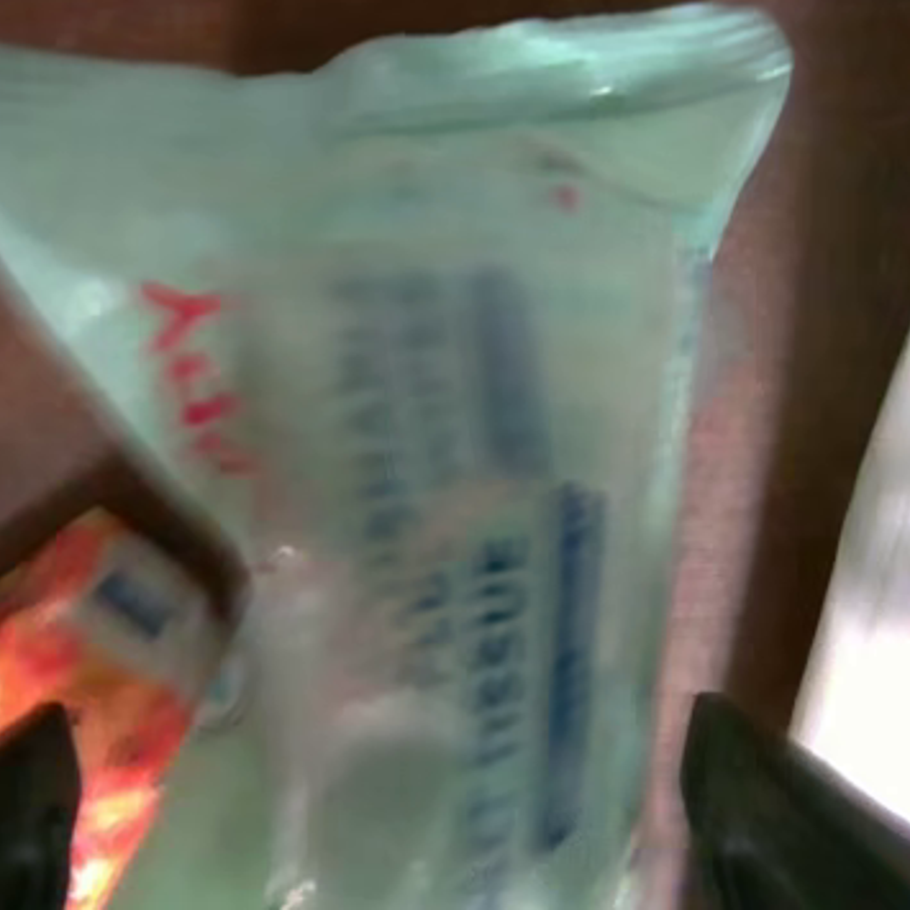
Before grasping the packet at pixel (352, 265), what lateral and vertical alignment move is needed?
Left 0.3 cm; up 4.8 cm.
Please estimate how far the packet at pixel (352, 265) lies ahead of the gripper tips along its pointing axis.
2.9 cm.
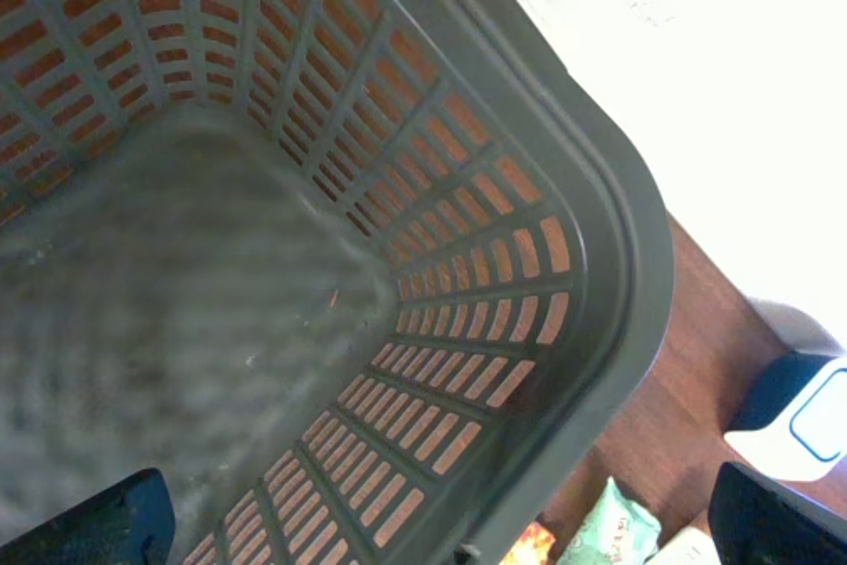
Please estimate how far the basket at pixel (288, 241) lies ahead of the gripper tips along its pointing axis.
32.5 cm.
